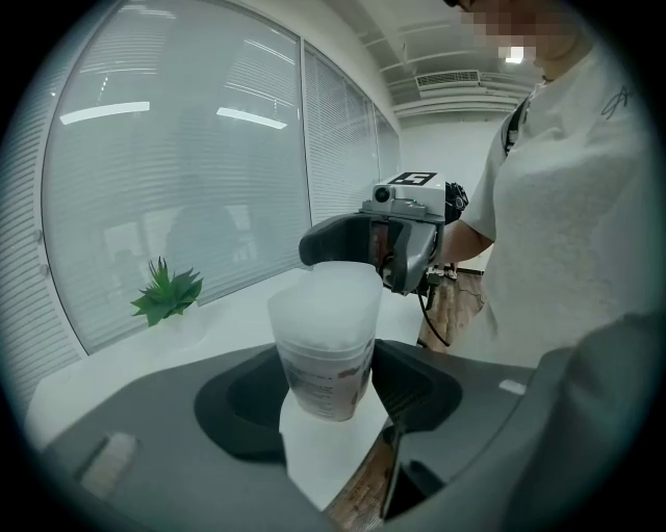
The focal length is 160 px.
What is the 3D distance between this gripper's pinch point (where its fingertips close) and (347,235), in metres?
0.109

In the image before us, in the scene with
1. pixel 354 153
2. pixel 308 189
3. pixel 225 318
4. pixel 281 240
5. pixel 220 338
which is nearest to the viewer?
pixel 220 338

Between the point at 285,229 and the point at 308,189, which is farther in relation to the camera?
the point at 308,189

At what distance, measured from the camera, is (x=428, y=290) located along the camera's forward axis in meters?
1.090

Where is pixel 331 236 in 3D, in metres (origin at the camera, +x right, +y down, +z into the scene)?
(-0.001, -0.028, 0.153)

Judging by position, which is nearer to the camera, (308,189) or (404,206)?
(404,206)

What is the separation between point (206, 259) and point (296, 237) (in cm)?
41.8

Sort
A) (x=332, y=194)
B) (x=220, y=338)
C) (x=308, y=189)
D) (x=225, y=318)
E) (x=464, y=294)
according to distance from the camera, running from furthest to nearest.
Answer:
(x=464, y=294), (x=332, y=194), (x=308, y=189), (x=225, y=318), (x=220, y=338)

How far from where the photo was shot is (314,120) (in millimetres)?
716

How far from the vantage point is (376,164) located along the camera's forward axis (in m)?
1.413

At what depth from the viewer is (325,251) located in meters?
0.148

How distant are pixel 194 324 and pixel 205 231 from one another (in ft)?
1.066

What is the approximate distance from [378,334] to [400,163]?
2.637m

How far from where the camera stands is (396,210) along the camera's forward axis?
16.9 centimetres

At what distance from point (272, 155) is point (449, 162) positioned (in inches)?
106.07

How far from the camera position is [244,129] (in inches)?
17.87

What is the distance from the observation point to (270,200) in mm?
624

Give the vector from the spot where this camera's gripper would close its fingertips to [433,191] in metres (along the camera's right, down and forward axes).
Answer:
(0.100, -0.133, 0.033)

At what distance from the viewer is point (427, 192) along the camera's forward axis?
149mm

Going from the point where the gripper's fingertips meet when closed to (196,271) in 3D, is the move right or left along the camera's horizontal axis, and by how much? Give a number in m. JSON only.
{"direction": "left", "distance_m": 0.471}

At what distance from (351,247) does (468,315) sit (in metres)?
1.938

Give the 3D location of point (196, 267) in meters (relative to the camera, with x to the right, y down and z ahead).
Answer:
(-0.462, 0.008, 0.433)

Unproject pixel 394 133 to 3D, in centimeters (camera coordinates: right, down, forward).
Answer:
(91.3, -194.5, 182.5)

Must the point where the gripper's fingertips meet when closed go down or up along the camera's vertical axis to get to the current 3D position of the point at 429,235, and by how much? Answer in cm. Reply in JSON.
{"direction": "up", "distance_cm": 7.9}

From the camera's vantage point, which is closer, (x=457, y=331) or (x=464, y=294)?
(x=457, y=331)

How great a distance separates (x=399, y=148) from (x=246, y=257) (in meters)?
2.669

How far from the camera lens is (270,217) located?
25.22 inches
